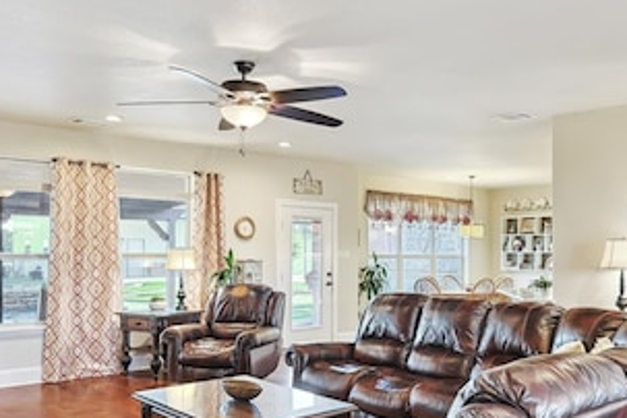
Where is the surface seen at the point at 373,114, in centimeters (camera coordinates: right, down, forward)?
(55, -83, 585)

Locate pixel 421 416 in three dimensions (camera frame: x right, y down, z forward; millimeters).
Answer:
(638, 1226, 3718)

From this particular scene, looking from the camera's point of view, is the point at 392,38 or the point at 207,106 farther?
the point at 207,106

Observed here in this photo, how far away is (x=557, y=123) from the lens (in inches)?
225

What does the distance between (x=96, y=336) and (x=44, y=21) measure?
12.8ft

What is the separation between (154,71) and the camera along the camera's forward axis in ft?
15.0

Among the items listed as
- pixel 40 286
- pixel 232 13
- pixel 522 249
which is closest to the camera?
pixel 232 13

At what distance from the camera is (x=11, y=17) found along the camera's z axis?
3.60 metres

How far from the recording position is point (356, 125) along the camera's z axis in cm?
634

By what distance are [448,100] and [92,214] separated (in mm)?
3745

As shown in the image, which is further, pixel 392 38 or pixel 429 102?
pixel 429 102

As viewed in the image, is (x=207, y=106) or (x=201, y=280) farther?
(x=201, y=280)

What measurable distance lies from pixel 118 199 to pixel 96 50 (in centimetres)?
322

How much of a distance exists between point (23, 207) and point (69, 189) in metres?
0.47

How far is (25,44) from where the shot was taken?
4.04 meters

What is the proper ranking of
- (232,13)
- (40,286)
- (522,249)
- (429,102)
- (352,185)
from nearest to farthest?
(232,13), (429,102), (40,286), (352,185), (522,249)

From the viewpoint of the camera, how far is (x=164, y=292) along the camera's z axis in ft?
24.7

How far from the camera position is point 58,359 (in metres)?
6.47

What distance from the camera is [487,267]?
1148cm

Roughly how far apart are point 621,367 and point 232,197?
21.0ft

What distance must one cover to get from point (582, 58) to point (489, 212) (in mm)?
7835

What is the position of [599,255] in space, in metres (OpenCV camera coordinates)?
(2.43, 0.40, 5.32)

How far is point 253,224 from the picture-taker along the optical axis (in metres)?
8.20
